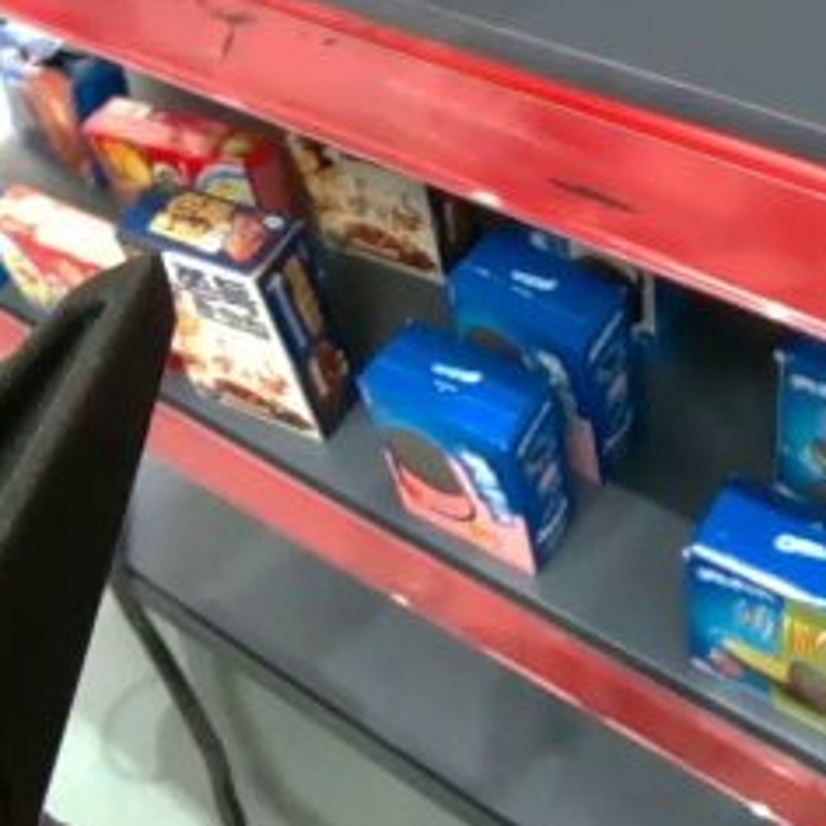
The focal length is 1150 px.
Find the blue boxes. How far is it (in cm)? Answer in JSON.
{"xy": [474, 421], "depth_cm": 58.0}
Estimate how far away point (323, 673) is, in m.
1.08
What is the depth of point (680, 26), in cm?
31.1
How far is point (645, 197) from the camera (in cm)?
30.5
